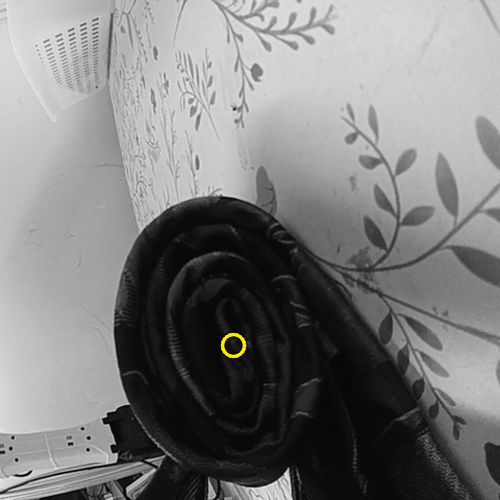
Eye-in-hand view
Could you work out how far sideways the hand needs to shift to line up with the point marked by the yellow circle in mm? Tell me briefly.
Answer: 4 millimetres to the left or so.
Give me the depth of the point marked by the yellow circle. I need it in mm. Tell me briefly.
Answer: Its depth is about 78 millimetres.
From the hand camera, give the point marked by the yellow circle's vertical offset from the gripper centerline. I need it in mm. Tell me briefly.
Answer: Shift 34 millimetres up to line up.
